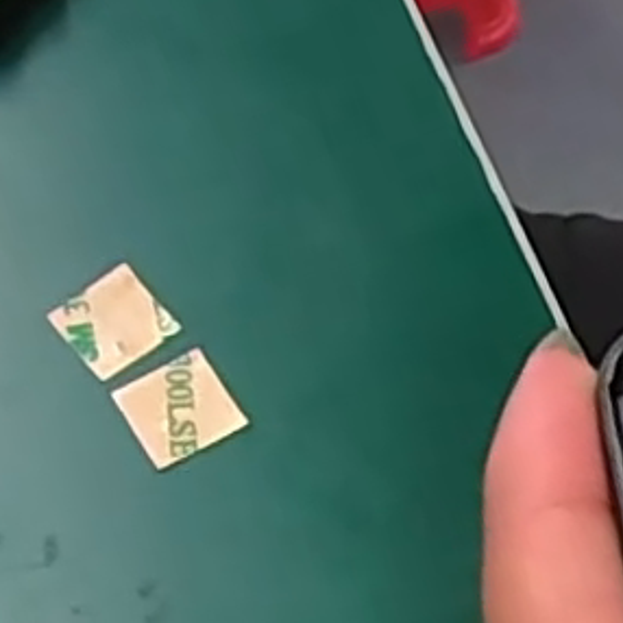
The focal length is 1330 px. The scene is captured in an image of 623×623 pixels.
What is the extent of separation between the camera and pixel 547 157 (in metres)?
1.213

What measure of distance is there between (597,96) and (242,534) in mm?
1081

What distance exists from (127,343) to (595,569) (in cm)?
9.8

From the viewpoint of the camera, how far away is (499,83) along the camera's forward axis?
119.6cm

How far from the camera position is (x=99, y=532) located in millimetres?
190

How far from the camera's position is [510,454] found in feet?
0.458

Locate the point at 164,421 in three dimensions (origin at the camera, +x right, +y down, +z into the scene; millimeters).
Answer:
(-22, 16, 199)

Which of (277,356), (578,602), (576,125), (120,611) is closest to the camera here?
(578,602)

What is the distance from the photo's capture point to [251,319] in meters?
0.211

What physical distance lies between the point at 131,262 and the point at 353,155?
0.044 m

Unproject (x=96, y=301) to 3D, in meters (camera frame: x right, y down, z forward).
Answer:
(-0.034, -0.002, 0.209)

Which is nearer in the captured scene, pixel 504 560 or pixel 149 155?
pixel 504 560

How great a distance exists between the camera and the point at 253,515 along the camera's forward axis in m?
0.194

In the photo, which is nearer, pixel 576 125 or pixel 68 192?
pixel 68 192

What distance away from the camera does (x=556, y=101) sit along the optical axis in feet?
3.950

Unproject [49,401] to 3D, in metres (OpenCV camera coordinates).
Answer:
(-0.040, 0.014, 0.200)

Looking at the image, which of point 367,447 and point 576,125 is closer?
point 367,447

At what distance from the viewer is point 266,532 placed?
0.631ft

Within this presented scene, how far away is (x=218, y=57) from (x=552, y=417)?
123 millimetres

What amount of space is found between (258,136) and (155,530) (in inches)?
2.97

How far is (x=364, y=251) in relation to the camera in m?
0.220

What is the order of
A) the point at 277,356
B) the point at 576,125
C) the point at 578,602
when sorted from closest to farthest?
the point at 578,602, the point at 277,356, the point at 576,125

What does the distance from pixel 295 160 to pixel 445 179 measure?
26 mm
